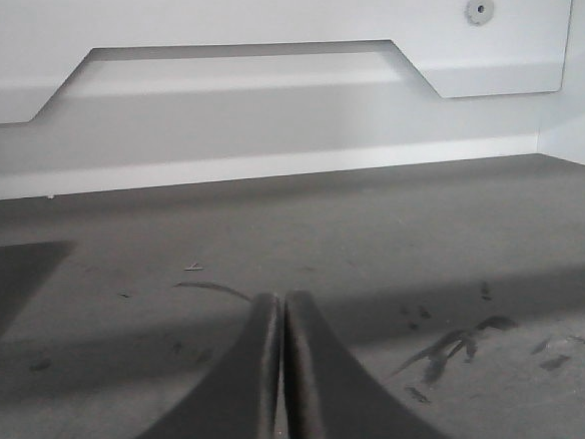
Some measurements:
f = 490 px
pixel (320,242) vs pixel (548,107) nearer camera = Pixel (320,242).
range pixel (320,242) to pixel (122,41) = 47 centimeters.
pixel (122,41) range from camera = 78 centimeters.
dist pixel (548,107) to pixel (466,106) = 19 centimeters.
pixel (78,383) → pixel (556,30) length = 102 centimeters.
